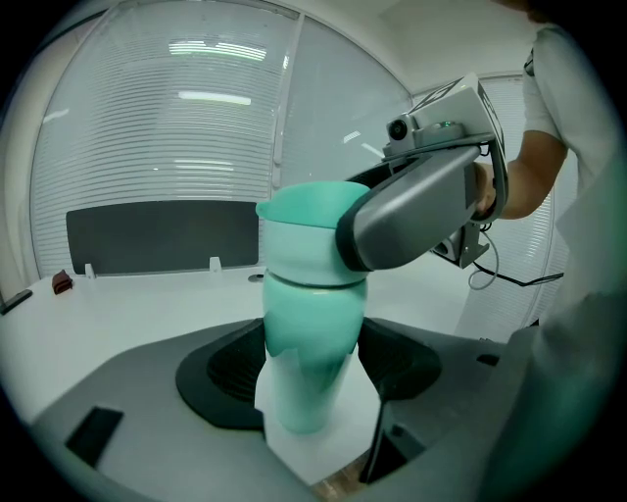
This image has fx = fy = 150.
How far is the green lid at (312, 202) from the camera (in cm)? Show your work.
Actual size ≈ 1.8 cm
Edges: (312, 182), (312, 225)
Size in pixels = 225 − 182 = 43 px
Depth = focal length × actual size ÷ size in pixels = 150 × 1.8 ÷ 43 = 6.3 cm
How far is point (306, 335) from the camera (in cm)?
6.3
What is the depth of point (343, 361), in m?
0.07
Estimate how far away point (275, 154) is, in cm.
53.4
